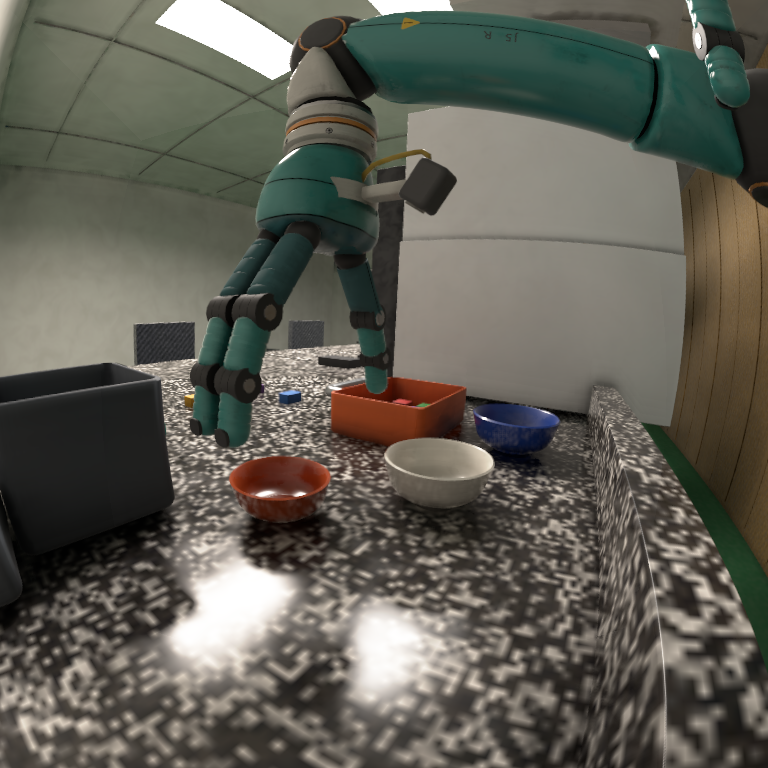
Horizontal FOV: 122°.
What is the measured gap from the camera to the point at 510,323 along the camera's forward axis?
575 mm

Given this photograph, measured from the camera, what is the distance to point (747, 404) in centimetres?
155.9

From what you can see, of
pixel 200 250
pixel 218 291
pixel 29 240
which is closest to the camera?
pixel 29 240

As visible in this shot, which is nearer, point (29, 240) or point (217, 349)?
point (217, 349)

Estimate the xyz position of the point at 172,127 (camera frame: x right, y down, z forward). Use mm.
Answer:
(-2322, -2817, 2757)

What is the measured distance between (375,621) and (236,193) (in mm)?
6630

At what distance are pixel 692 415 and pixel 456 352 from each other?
11.782 feet

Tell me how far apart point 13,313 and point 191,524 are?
17.791 feet

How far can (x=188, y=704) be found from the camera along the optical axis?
82mm

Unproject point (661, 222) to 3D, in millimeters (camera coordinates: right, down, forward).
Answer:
(453, -264, 423)

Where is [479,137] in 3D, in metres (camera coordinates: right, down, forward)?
(0.180, -0.464, 0.550)

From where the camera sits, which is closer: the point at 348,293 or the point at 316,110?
the point at 316,110

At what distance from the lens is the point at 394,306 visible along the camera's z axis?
0.71 meters

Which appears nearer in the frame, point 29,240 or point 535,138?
point 535,138

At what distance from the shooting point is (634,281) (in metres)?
0.46

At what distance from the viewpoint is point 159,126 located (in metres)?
2.67

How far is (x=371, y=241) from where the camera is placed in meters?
0.22

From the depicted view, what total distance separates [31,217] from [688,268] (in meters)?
8.17

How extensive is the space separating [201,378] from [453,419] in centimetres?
34.7

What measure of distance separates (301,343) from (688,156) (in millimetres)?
3528

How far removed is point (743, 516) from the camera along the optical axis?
1.34m

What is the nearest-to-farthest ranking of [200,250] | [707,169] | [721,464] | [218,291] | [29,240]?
1. [707,169]
2. [721,464]
3. [29,240]
4. [200,250]
5. [218,291]

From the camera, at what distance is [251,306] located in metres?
0.15
